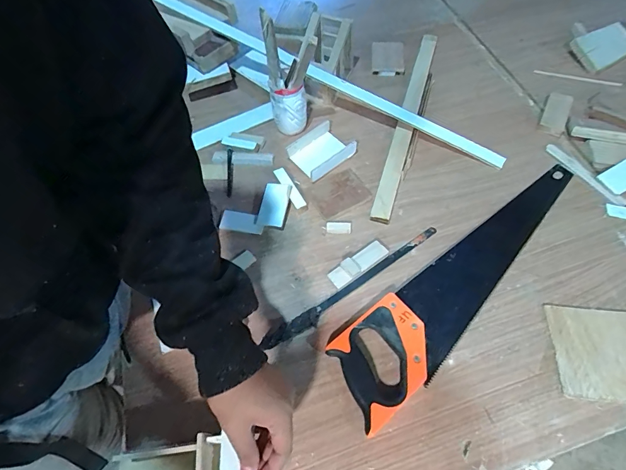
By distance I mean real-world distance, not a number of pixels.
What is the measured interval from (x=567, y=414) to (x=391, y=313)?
23.8cm

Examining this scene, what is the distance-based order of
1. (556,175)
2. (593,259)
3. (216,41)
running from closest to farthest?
(593,259)
(556,175)
(216,41)

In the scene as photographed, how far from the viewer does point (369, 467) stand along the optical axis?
0.432 metres

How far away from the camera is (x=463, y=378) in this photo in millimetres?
478

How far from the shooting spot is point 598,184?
0.616m

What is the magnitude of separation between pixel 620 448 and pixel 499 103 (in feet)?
3.565

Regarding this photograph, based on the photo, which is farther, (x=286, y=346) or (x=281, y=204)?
(x=281, y=204)

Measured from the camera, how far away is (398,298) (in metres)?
0.512

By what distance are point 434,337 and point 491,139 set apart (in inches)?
15.13

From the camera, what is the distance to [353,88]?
68.2 centimetres

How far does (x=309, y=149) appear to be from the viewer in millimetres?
683

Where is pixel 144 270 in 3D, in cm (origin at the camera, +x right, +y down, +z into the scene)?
(-15.0, 3.2, 33.6)

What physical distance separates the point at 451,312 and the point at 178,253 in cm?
37.6

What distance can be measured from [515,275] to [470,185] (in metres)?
0.173

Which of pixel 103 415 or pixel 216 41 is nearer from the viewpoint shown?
pixel 103 415

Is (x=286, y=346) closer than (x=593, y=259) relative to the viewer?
Yes

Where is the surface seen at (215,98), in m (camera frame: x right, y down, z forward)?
(-0.202, -0.283, 0.785)

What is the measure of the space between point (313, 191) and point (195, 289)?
13.19 inches

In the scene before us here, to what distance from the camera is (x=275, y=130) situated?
728 mm

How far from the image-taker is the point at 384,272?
1.822 ft

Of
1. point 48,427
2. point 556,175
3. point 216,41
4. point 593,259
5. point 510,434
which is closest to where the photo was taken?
point 510,434

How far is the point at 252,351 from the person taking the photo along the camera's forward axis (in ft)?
1.207

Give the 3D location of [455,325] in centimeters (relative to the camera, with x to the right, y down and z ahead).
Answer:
(19.6, 12.5, 51.3)
